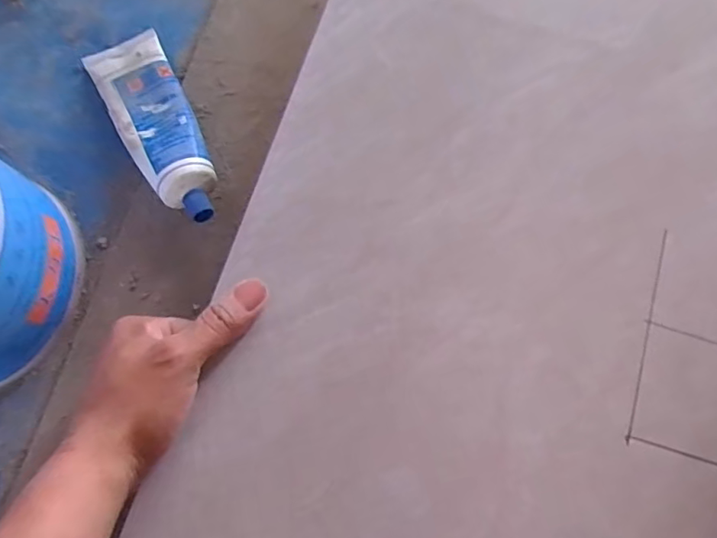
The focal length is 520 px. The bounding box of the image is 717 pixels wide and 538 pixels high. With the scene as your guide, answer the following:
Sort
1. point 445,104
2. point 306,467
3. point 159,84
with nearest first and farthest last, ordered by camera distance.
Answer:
point 306,467 → point 445,104 → point 159,84

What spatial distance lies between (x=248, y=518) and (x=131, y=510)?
0.064 meters

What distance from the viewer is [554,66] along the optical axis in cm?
36.0

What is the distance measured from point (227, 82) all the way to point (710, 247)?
36.4 cm

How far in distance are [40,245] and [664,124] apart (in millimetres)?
413

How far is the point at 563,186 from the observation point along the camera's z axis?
13.31 inches

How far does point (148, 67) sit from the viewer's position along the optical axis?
404 millimetres

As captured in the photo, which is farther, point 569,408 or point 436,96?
point 436,96

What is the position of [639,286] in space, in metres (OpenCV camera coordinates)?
(0.178, 0.011, 0.327)

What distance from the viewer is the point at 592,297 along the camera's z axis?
325 millimetres

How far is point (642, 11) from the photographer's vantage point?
0.378 m

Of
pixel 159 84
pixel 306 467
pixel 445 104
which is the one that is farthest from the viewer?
pixel 159 84

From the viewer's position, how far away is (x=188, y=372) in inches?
11.11

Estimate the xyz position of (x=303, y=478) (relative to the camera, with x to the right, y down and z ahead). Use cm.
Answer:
(-3.1, 11.8, 29.2)

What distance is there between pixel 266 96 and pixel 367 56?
9.9cm

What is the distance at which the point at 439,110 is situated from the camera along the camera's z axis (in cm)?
34.7

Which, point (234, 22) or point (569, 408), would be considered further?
point (234, 22)

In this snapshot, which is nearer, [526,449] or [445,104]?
[526,449]

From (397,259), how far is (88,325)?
8.82 inches

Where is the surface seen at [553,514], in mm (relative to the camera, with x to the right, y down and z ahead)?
(111, 139, 292)

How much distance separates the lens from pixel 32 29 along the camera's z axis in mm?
427

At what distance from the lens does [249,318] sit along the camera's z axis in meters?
0.304

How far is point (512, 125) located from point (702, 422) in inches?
8.52
